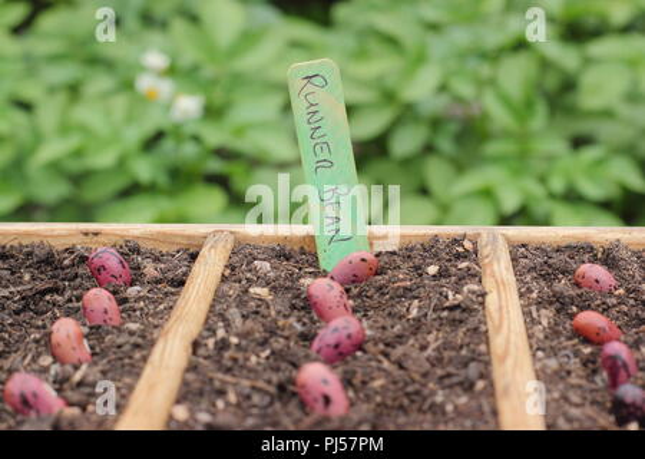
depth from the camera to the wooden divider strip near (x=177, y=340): 57.3 centimeters.
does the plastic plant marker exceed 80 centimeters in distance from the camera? No.
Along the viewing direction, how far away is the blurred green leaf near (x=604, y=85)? 98.8 centimeters.
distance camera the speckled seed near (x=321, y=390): 53.6 centimeters.
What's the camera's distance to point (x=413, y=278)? 63.2 centimeters.
